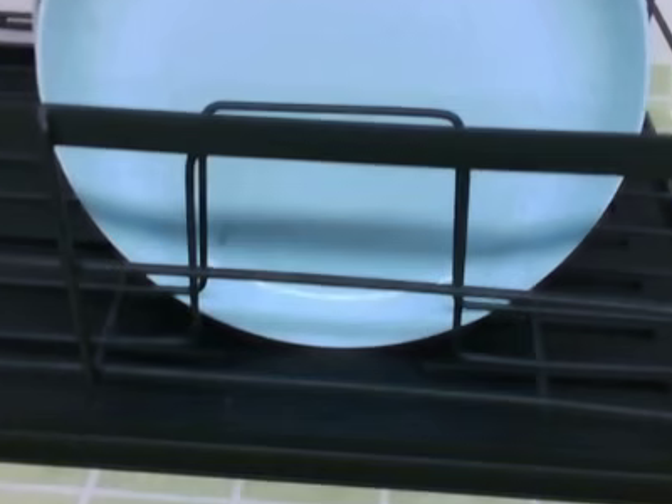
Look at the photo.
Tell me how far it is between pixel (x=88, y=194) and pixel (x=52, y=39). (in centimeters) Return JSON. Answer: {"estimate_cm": 5.2}
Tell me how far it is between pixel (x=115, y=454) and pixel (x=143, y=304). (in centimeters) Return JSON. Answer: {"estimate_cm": 7.6}
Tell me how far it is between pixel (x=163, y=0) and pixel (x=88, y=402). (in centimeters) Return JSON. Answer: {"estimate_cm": 13.3}
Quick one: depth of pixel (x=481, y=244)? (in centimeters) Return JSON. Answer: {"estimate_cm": 35.9}
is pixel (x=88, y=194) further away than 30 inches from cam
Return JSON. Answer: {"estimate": false}
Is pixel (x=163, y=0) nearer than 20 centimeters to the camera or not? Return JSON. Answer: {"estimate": false}
